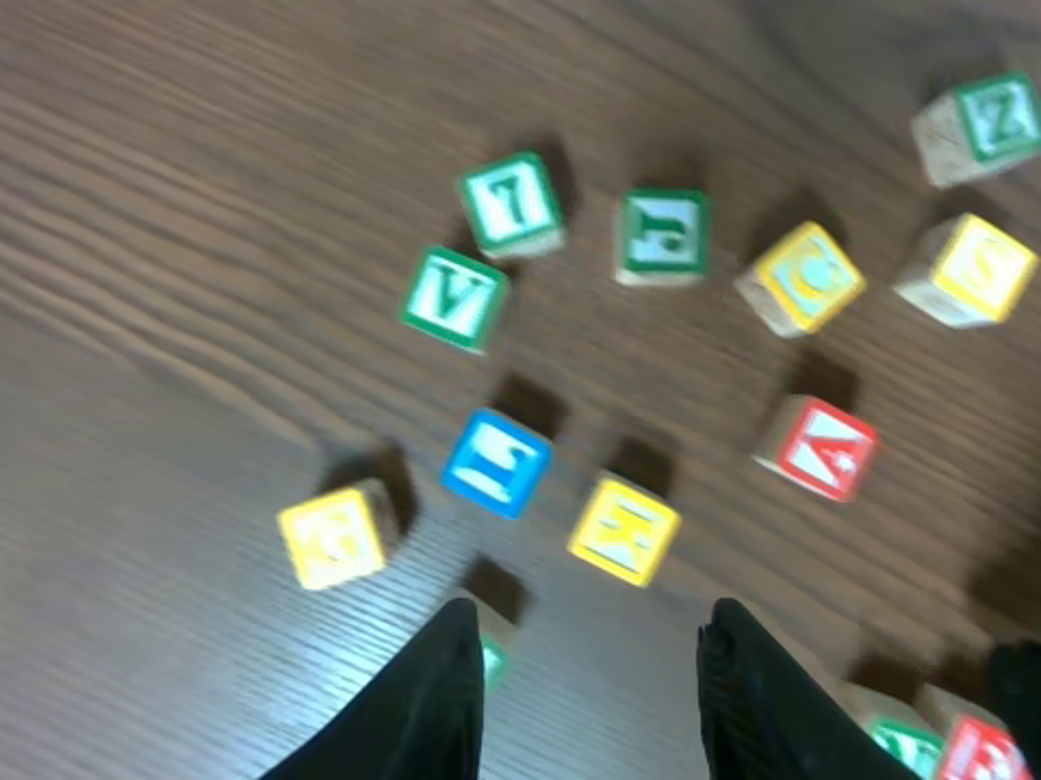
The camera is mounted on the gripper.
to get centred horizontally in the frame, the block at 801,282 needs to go left.
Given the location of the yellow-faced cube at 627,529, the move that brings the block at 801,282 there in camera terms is 6.3 centimeters left, 8.9 centimeters down and 0.2 centimeters back.
